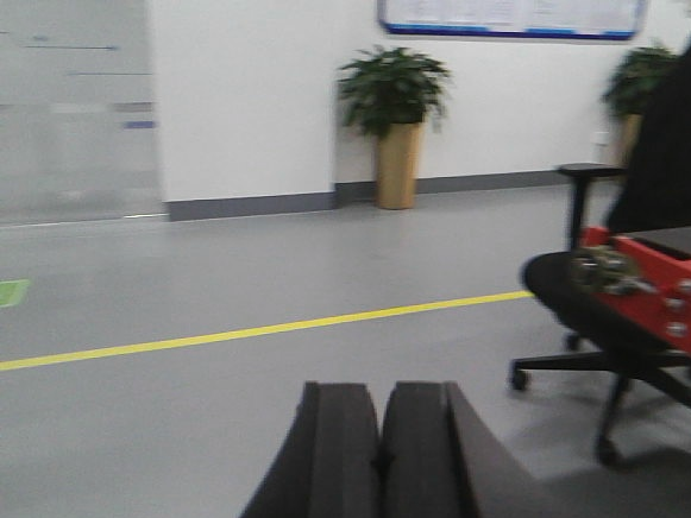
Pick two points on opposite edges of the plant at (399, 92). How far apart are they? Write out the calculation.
True size ≈ 60.6 cm
Edges: (339, 90), (441, 94)
Size in the image = √((441 − 339)² + (94 − 90)²) = 102 px
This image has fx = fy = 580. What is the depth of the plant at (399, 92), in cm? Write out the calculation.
Distance from the camera = focal length × true size / size in the image = 580 × 60.6 / 102 = 344.6 cm
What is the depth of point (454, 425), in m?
0.102
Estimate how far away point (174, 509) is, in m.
1.334
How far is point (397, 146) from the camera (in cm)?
349.7
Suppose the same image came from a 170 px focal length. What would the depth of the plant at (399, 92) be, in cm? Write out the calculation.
Distance from the camera = focal length × true size / size in the image = 170 × 60.6 / 102 = 101.0 cm
